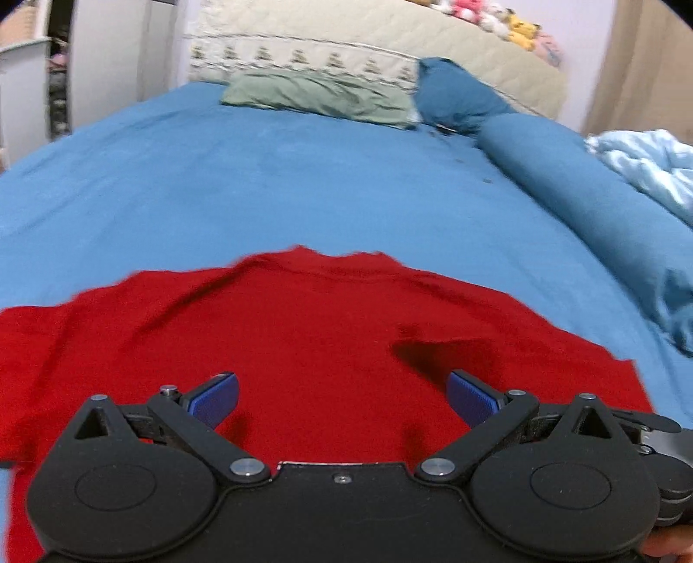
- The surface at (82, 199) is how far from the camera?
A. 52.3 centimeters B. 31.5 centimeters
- B
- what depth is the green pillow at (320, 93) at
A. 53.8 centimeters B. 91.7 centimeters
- B
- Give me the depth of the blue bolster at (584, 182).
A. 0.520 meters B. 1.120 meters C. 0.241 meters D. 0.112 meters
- A
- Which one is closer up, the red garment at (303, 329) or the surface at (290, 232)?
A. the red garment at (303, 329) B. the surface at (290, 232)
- A
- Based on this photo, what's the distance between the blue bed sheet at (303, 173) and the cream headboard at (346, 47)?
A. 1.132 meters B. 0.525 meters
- A
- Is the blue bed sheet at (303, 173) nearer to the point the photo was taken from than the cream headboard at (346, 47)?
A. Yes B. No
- A
